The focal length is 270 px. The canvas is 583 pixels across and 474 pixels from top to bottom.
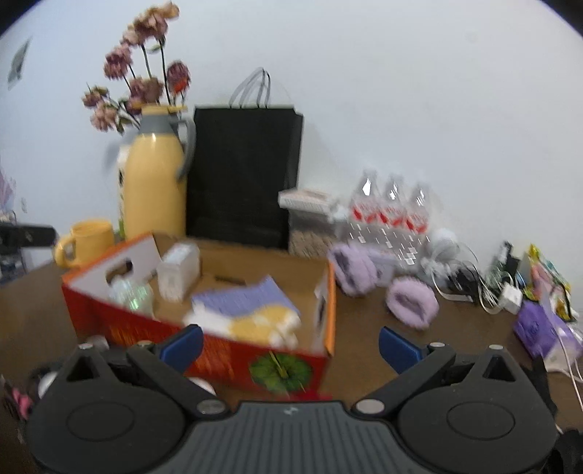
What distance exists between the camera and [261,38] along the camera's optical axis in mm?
512

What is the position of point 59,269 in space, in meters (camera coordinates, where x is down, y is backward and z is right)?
(0.012, -0.398, -0.469)

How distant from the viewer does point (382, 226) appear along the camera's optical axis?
0.575 metres

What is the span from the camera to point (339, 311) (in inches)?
16.61

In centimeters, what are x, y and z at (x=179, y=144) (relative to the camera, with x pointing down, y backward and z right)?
(-23.7, -47.2, -22.5)

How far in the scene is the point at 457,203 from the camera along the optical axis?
55.9 centimetres

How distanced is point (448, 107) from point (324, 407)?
2.256 feet

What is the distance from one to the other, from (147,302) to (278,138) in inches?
15.15

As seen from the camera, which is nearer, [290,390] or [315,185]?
[290,390]

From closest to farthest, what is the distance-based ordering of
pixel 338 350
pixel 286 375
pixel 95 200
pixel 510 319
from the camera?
pixel 286 375 < pixel 338 350 < pixel 510 319 < pixel 95 200

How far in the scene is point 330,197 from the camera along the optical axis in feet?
1.785

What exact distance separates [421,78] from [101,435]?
727 mm

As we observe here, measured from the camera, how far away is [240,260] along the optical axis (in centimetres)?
44.4

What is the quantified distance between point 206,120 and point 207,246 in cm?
31.0

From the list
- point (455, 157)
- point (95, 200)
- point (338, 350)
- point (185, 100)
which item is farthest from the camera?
point (95, 200)

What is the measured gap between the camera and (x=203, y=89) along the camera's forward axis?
0.592m

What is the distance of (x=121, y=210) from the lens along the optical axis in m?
0.569

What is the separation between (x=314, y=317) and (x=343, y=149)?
401mm

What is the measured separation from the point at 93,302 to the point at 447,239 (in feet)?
2.114

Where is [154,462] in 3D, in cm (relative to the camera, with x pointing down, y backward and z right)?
(3.6, -3.5, -2.5)

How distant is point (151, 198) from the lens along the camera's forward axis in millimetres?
456

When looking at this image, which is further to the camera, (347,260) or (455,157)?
(455,157)

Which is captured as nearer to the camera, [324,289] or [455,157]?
[324,289]
